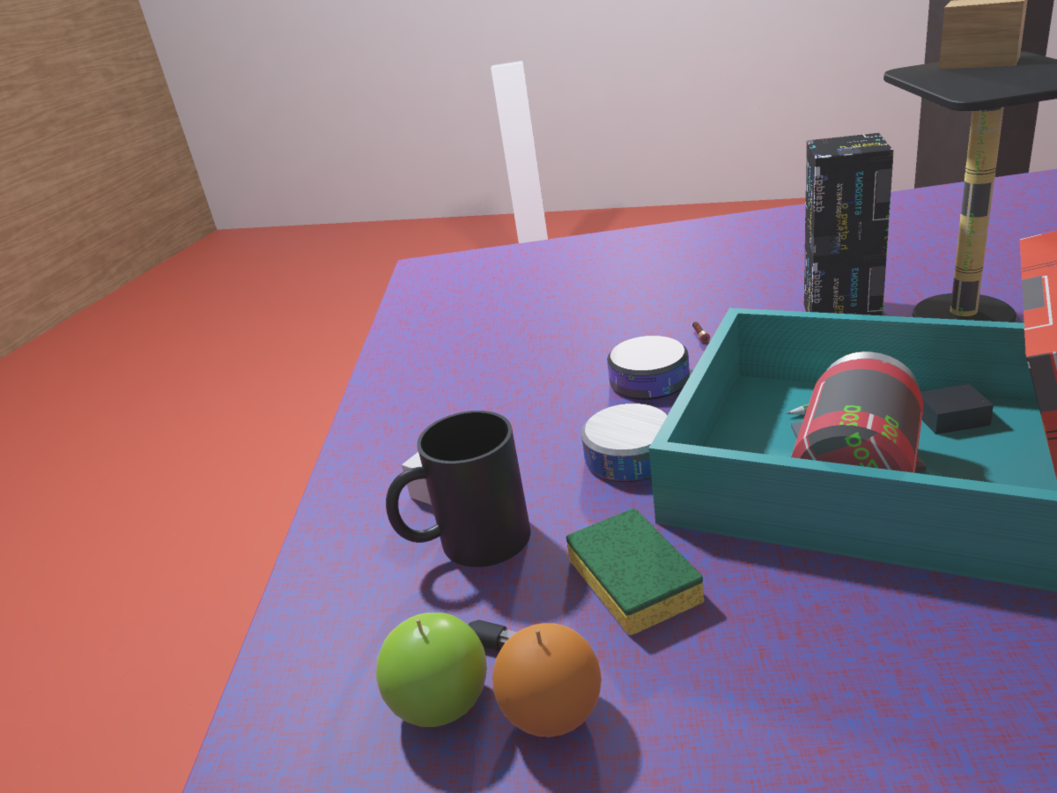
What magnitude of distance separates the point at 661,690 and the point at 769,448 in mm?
286

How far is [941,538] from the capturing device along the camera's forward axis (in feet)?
1.915

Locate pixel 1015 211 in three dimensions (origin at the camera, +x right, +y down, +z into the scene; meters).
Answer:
(0.673, -0.256, 1.158)

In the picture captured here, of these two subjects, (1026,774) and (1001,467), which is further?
(1001,467)

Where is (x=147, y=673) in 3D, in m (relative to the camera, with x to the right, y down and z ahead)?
(-0.849, 0.617, 1.865)

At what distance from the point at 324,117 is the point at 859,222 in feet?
13.362

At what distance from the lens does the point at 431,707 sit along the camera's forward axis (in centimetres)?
51.2

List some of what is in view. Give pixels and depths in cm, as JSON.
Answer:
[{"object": "mug", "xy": [469, 489], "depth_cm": 63.7}]

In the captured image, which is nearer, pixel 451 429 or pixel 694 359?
pixel 451 429

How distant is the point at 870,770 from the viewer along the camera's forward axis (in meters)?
0.475

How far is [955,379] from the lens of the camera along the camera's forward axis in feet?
2.548

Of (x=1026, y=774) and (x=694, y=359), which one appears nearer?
(x=1026, y=774)

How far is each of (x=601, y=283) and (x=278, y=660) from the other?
698 millimetres

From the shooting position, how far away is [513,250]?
131.8 centimetres

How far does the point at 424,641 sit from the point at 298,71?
441.0cm

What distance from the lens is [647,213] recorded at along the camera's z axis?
410.8cm

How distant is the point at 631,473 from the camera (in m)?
0.736

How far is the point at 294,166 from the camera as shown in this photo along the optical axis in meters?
4.657
